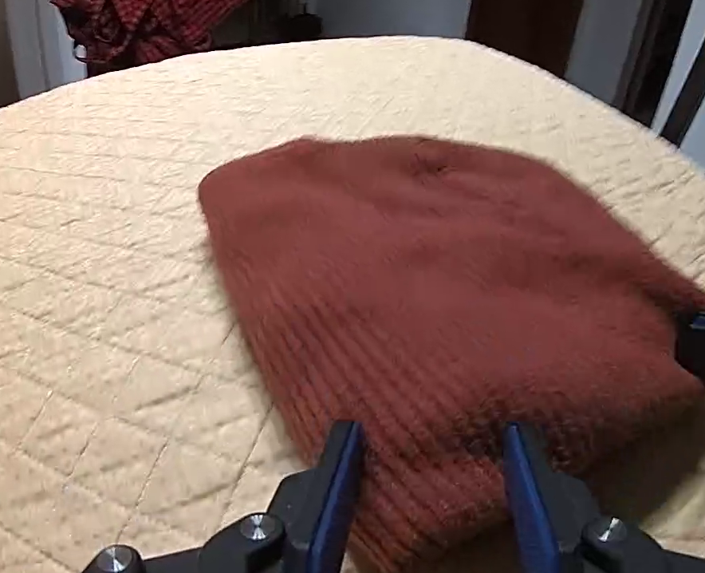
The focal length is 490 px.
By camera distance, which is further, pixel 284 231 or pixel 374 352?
pixel 284 231

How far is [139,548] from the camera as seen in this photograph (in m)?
0.123

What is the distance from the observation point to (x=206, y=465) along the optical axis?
147 mm

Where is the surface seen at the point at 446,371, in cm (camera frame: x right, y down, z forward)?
(2.5, 2.3, 13.1)

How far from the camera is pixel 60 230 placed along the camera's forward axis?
241mm

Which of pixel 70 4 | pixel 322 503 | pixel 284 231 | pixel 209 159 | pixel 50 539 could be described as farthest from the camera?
pixel 70 4

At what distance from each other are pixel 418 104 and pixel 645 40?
2.783 meters

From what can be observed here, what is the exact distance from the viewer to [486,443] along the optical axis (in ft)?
0.387

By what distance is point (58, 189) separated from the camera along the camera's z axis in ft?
0.896

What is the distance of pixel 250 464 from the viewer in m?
0.148

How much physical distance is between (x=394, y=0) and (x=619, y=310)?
9.112 ft

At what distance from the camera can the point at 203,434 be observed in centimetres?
15.6

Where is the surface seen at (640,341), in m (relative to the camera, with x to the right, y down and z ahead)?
(0.098, 0.019, 0.148)

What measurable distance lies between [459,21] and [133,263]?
2.445m

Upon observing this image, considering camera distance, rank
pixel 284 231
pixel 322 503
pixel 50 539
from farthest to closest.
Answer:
pixel 284 231 > pixel 50 539 > pixel 322 503

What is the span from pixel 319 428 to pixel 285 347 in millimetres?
32

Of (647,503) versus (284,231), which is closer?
(647,503)

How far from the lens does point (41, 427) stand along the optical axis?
0.488 ft

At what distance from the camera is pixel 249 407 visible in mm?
165

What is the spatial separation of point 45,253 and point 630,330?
0.898 ft

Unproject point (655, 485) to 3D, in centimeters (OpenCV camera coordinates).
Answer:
(10.0, 6.7, 13.3)

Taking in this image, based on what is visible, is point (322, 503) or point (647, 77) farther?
point (647, 77)

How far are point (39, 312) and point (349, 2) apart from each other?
3104 millimetres
